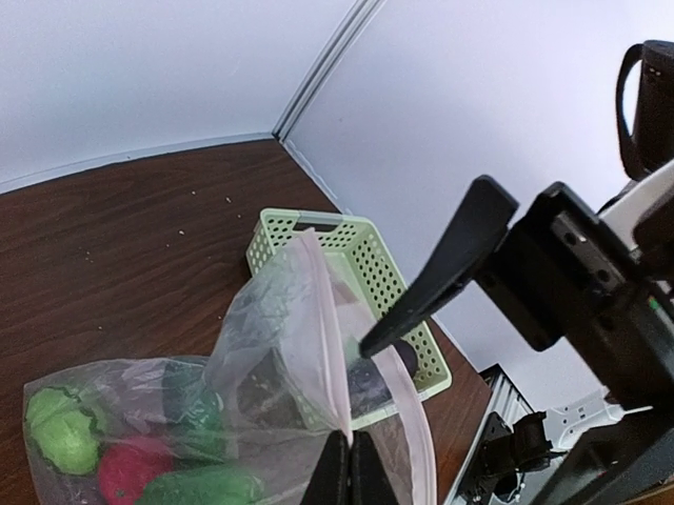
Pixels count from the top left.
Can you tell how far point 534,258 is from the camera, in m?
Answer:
0.14 m
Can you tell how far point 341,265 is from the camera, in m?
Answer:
0.60 m
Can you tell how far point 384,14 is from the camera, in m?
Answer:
0.56 m
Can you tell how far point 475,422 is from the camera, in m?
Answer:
0.56 m
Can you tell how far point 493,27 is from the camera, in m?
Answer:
0.48 m
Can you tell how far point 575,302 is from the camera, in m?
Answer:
0.13 m
